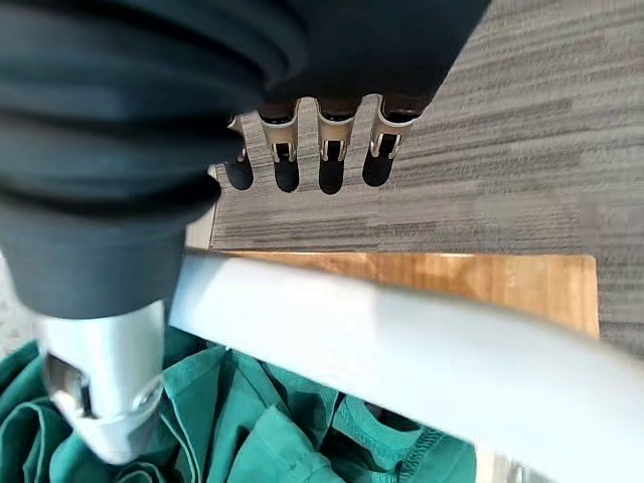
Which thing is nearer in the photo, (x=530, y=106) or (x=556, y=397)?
(x=556, y=397)

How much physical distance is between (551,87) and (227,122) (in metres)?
0.674

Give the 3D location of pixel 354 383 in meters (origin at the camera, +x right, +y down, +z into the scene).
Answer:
(0.013, 0.033, 0.083)

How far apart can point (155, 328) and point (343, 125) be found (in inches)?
4.14

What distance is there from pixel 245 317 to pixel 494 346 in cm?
5.9

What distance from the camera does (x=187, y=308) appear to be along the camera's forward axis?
0.295 feet

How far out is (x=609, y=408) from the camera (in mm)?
77

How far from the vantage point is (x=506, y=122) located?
54.4 centimetres

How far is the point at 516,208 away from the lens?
20.17 inches

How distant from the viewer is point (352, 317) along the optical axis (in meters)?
0.085

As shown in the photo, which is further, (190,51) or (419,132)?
(419,132)

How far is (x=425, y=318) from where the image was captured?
77 mm

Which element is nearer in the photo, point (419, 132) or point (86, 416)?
point (86, 416)

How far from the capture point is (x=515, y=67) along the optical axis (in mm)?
554

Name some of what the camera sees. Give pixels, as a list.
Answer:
- teal cloth (283,432)

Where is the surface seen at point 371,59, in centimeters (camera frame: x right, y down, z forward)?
(1.4, -4.2, 6.9)

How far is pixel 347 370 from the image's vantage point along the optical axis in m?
0.084
